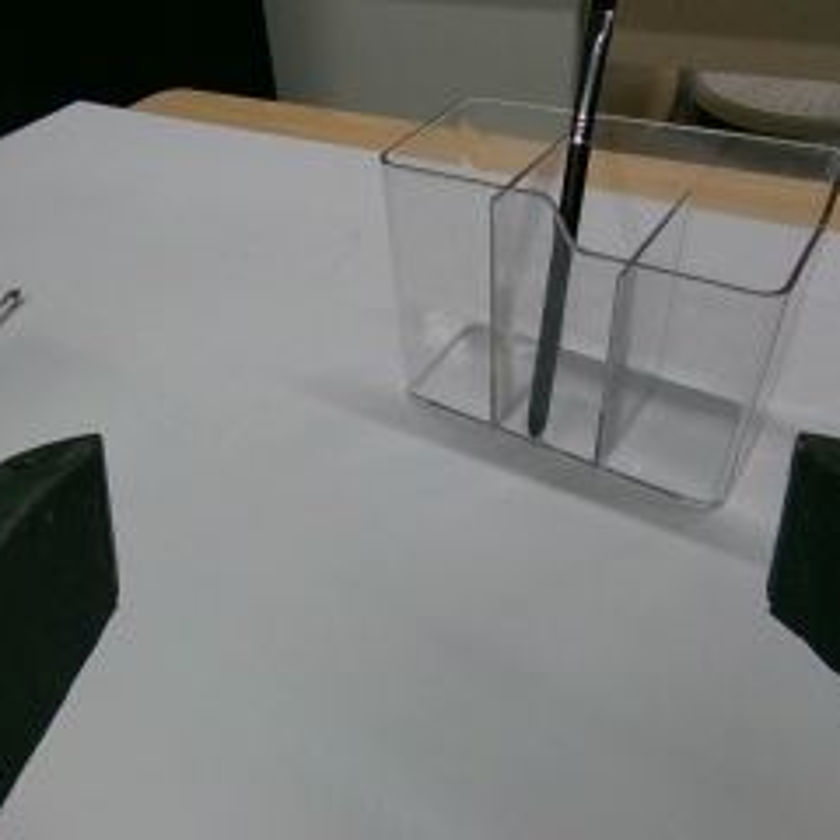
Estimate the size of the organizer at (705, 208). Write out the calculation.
Physical size ≈ 12.5 cm
Edge pixels: (388, 194), (784, 334)
Apparent size = sqrt((784 - 388)^2 + (334 - 194)^2) = 420 px
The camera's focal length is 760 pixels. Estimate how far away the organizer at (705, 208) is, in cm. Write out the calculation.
Distance from the camera = focal length * physical size / apparent size = 760 * 12.5 / 420 = 22.6 cm
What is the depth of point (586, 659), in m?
0.217
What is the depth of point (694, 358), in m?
0.217
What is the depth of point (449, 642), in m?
0.227
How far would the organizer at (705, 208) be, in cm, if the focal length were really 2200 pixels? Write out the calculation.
Distance from the camera = focal length * physical size / apparent size = 2200 * 12.5 / 420 = 65.5 cm
